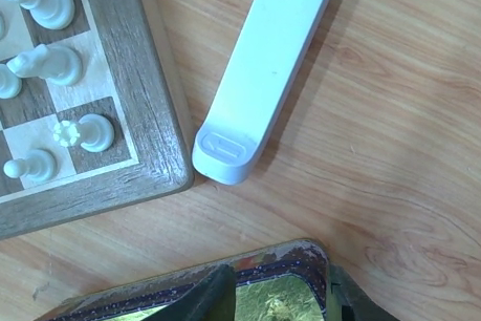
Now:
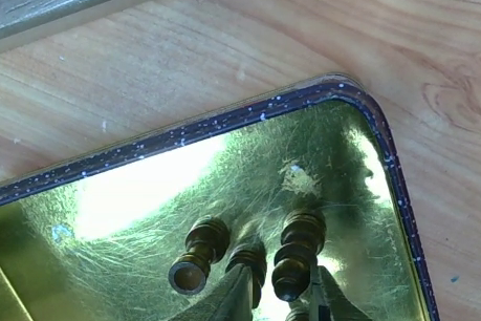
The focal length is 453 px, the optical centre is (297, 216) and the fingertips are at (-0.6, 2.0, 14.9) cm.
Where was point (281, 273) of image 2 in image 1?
out of view
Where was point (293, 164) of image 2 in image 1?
[276, 298]
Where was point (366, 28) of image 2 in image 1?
[325, 211]
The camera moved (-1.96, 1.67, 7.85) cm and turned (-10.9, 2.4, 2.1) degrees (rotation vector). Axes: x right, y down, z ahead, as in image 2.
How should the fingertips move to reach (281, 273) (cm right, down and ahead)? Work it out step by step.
Match in image 1: out of view, so can't triangulate
Depth ≈ 14.5 cm
Right of the camera = (x − centre x) × depth / focal length = (281 − 297) × 14.5 / 453 = -0.5 cm
Down from the camera = (y − centre y) × depth / focal length = (273 − 216) × 14.5 / 453 = 1.8 cm
From the fingertips = (right, down, depth) − fingertips = (-0.5, 1.8, 14.5) − (-0.6, 2.0, 14.9) = (0.1, -0.2, -0.4) cm
Between the fingers? yes
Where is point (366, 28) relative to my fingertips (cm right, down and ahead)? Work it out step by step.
Match in image 1: (325, 211)
Lens distortion: small
Corrected for the turn = (325, 211) rotated by (10.9, -2.4, -2.1) degrees = (305, 123)
Parallax in y = 123 − 28 = 95 px
Pixels from centre = 123 − 216 = -93 px
Depth = (focal length × move down − pixels from centre × move ahead) / parallax = (453 × 1.67 − (-93) × 7.85) / 95 = (756.51 − (-730.05)) / 95 = 1486.56 / 95 = 15.6 cm
Right of the camera = (x − centre x) × depth / focal length = (366 − 297) × 15.6 / 453 = 2.4 cm
Down from the camera = (y − centre y) × depth / focal length = (28 − 216) × 15.6 / 453 = -6.5 cm
From the fingertips = (right, down, depth) − fingertips = (2.4, -6.5, 15.6) − (-0.6, 2.0, 14.9) = (3.0, -8.5, 0.7) cm
Between the fingers? no
